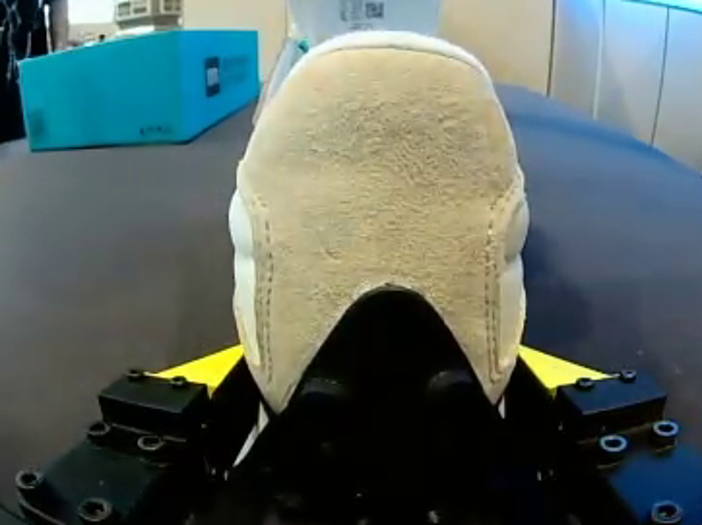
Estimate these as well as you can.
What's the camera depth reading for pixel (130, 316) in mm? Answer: 184 mm.
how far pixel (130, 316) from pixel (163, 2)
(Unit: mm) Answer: 4667 mm.
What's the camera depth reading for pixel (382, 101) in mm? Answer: 73 mm.
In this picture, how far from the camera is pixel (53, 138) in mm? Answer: 463 mm.
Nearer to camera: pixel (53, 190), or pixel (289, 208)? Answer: Pixel (289, 208).
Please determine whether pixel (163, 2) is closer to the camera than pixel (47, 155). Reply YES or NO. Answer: NO.
